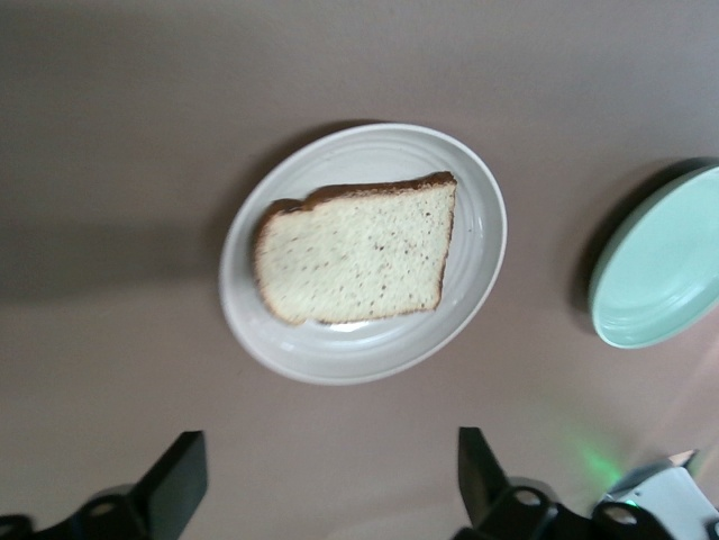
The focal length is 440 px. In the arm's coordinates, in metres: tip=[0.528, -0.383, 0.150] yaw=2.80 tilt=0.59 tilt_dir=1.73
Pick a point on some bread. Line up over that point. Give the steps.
Bread: pixel (356, 252)
Going straight down, the gripper lands at: (276, 254)
Offset right in the image ≈ 0.053 m
Offset up in the image ≈ -0.010 m
Image right, in the arm's axes = (cos(yaw), sin(yaw)) = (cos(2.80), sin(2.80)) = (-0.942, 0.335)
Image up, in the arm's axes = (-sin(yaw), cos(yaw)) = (-0.335, -0.942)
Move = offset right · image right + offset up · image up = 0.053 · (-0.942, 0.335) + (-0.010) · (-0.335, -0.942) = (-0.047, 0.027) m
New position = tip + move = (0.528, -0.383) + (-0.047, 0.027) = (0.481, -0.356) m
Length of the move = √((-0.047)² + 0.027²) = 0.054 m
Lined up already (within 0.02 m)? 0.054 ≥ 0.02, so no
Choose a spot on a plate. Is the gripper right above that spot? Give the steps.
Plate: pixel (480, 224)
Going straight down, the gripper lands at: (276, 254)
Offset right in the image ≈ 0.148 m
Offset up in the image ≈ -0.006 m, ignoring height (the point only appears above the landing spot because of the viewpoint)
Image right, in the arm's axes = (cos(yaw), sin(yaw)) = (cos(2.80), sin(2.80)) = (-0.942, 0.335)
Image up, in the arm's axes = (-sin(yaw), cos(yaw)) = (-0.335, -0.942)
Move = offset right · image right + offset up · image up = 0.148 · (-0.942, 0.335) + (-0.006) · (-0.335, -0.942) = (-0.137, 0.055) m
New position = tip + move = (0.528, -0.383) + (-0.137, 0.055) = (0.391, -0.328) m
Length of the move = √((-0.137)² + 0.055²) = 0.148 m
Lined up (within 0.02 m)? 0.148 ≥ 0.02, so no
